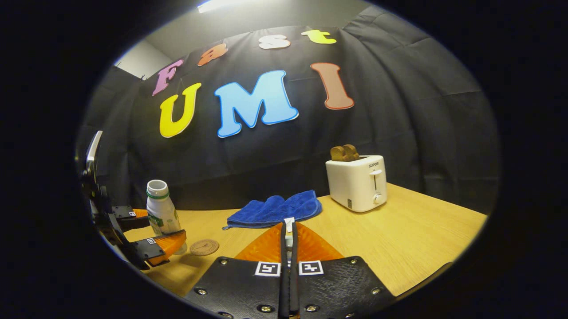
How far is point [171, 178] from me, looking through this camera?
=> 577 millimeters
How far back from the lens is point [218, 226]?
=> 387 millimeters
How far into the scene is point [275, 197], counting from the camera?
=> 490 millimeters
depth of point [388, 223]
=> 223 millimeters
